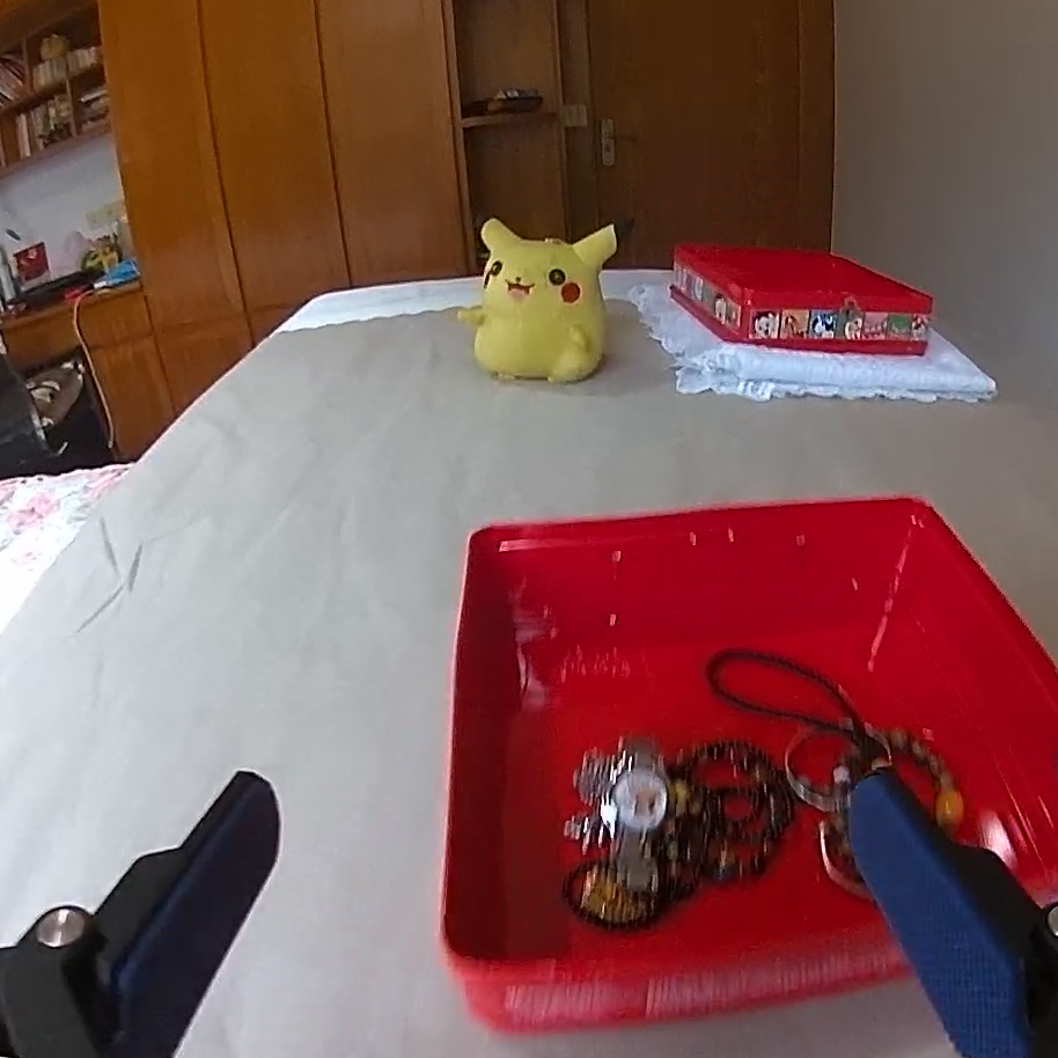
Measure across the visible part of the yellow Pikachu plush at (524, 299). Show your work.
Real span: about 11.6 cm
Edge pixels: (479, 296), (604, 306)
Span in pixels = sqrt((604 - 479)^2 + (306 - 296)^2) = 125 px
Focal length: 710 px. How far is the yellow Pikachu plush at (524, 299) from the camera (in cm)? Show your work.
Depth = focal length * real span / span in pixels = 710 * 11.6 / 125 = 65.9 cm
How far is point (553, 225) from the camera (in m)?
2.143
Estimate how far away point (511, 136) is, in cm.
194.3
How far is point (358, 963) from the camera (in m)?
0.237
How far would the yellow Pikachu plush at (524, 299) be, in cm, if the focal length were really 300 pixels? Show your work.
Depth = focal length * real span / span in pixels = 300 * 11.6 / 125 = 27.8 cm
